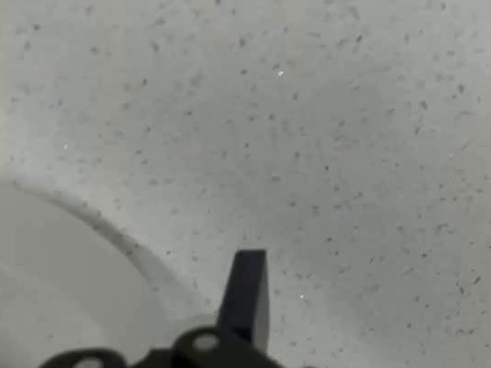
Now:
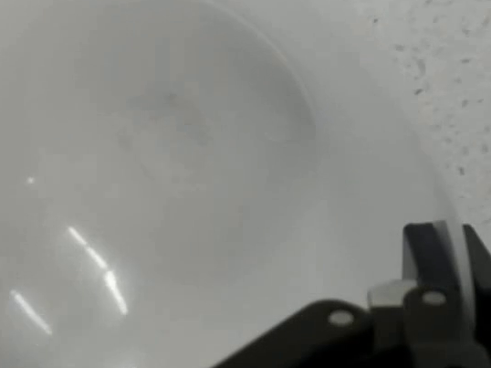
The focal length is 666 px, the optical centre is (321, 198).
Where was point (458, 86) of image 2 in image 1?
[397, 25]
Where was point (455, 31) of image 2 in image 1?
out of view
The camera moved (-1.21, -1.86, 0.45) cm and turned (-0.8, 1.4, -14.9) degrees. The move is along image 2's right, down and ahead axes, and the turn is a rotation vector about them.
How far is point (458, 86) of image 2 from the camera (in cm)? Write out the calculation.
Same point in image 1: (397, 25)
Lens distortion: small
Without the rotation = (397, 25) rotated by (0.8, -1.4, 14.9) degrees = (424, 39)
Parallax in y = 39 - 86 = -47 px
Pixels from centre = 39 - 198 = -159 px
Depth = (focal length · move down - pixels from centre · move ahead) / parallax = (666 · (-1.86) - (-159) · 0.45) / (-47) = (-1238.76 - (-71.55)) / (-47) = -1167.21 / (-47) = 24.8 cm
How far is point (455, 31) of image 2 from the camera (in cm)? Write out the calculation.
Same point in image 1: out of view, so can't triangulate
Depth by eye ≈ 23.6 cm
